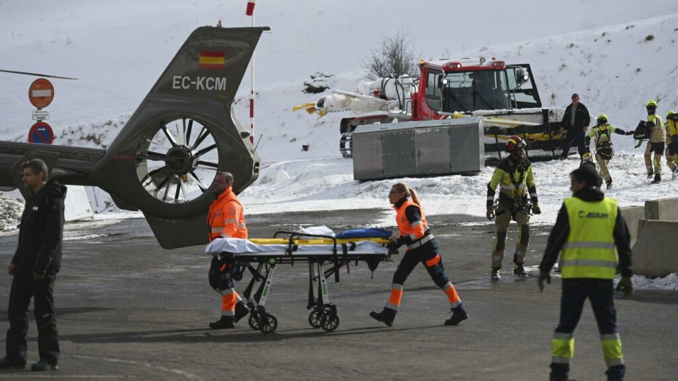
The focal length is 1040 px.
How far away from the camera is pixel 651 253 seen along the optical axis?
13555 mm

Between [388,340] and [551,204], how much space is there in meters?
14.9

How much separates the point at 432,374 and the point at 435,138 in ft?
67.1

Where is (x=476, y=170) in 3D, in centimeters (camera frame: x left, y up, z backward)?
(-379, 54, -2856)

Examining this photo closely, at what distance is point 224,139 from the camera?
531 inches

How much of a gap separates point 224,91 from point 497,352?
19.4 ft

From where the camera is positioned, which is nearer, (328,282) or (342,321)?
(342,321)

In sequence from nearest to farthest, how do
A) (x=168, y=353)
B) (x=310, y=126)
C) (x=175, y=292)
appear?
(x=168, y=353), (x=175, y=292), (x=310, y=126)

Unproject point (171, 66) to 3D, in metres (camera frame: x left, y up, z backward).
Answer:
(2.24, 1.65, -13.80)

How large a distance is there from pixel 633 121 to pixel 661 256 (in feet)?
108

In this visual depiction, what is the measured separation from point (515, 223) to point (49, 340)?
556 inches

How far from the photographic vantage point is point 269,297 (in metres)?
13.0

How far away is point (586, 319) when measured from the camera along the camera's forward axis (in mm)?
10977

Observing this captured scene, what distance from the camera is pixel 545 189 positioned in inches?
1048

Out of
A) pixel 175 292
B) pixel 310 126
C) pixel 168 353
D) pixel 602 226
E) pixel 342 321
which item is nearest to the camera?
pixel 602 226

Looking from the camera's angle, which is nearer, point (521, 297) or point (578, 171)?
point (578, 171)

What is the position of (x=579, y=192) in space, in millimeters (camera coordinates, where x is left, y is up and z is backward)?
(-1839, -13, -7934)

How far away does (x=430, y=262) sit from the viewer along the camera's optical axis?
10969 millimetres

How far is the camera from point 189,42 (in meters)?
13.8

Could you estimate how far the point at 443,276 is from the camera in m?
11.0

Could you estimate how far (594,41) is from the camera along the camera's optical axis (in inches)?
2138

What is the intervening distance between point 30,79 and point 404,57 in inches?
990

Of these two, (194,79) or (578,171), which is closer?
(578,171)
